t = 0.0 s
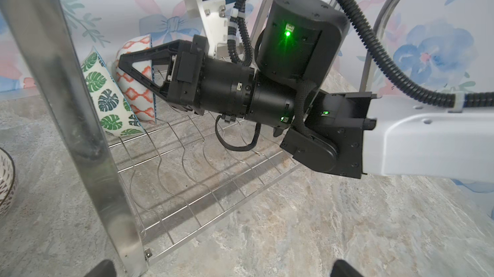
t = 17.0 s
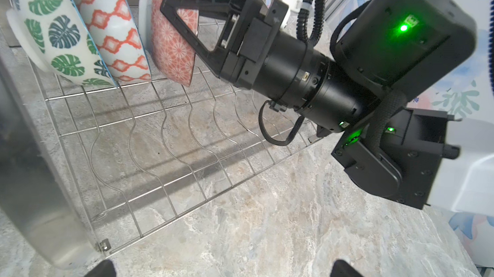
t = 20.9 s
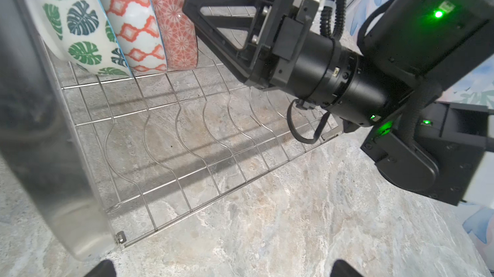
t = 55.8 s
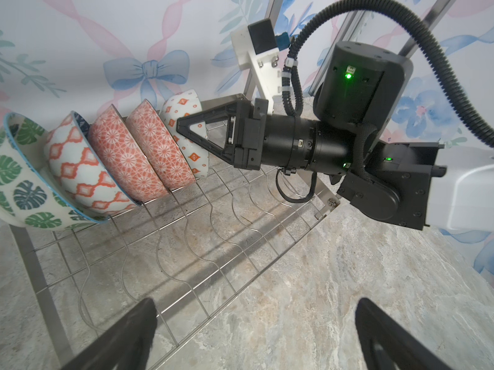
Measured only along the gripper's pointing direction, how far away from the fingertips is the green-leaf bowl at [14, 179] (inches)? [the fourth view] roughly 3.6 in
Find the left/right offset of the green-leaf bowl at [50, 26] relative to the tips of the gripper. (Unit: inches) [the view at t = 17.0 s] 5.4 in to the left
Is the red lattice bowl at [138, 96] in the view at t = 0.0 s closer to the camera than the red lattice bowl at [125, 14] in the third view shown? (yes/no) no
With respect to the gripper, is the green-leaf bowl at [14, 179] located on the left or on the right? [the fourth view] left
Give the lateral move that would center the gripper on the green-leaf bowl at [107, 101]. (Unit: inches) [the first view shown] 5.3 in to the left
